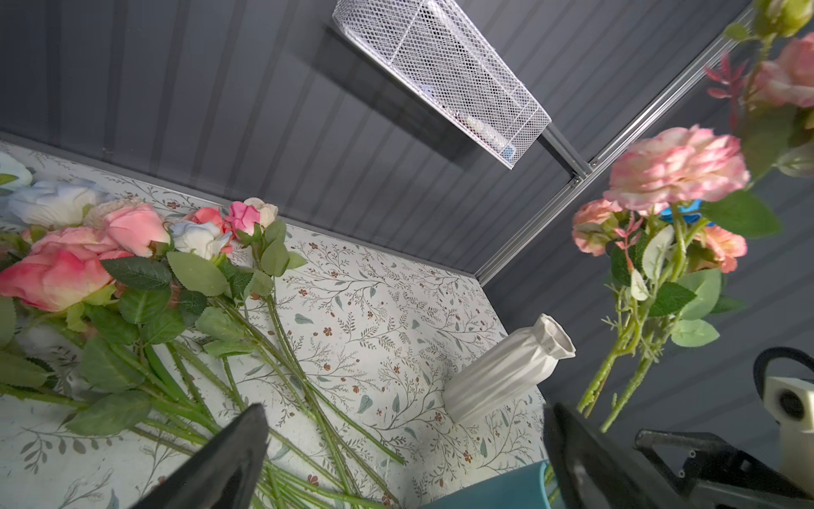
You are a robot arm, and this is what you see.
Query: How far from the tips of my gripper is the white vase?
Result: approx. 40.8 cm
